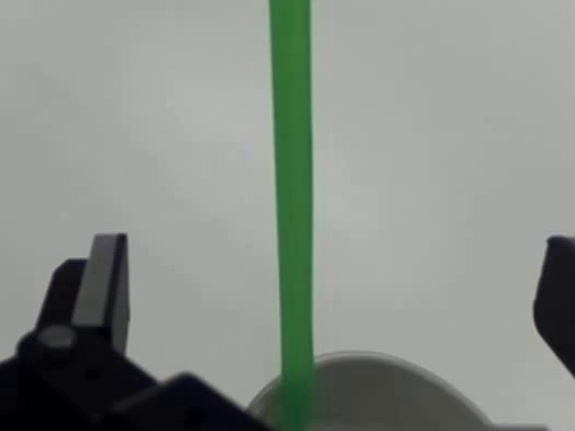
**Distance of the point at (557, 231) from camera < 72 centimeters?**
Yes.

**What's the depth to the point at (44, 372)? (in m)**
0.105 meters.

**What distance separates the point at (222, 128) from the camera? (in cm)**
36.8 centimeters.

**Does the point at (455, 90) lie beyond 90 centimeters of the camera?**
No.

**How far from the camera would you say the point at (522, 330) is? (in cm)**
37.4 centimeters.

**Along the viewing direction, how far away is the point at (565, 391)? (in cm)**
36.5 centimeters.

